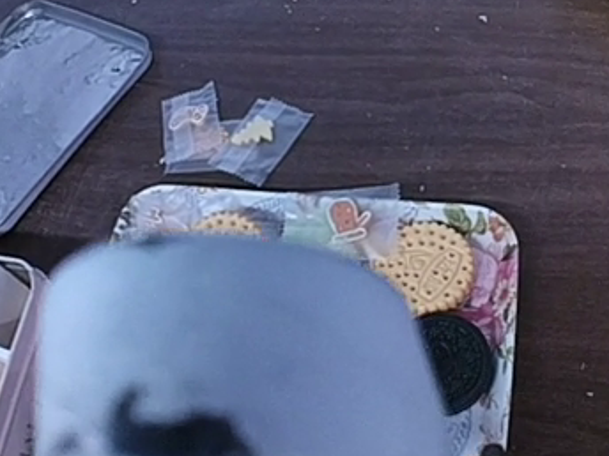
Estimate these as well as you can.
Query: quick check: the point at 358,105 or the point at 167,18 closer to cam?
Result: the point at 358,105
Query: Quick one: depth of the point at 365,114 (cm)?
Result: 34 cm
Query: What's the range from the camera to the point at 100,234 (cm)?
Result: 35 cm
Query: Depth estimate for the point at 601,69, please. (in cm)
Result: 32 cm
